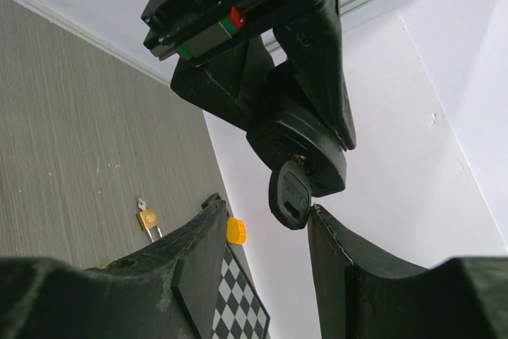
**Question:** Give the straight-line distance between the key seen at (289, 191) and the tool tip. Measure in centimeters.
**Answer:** roughly 2.7 cm

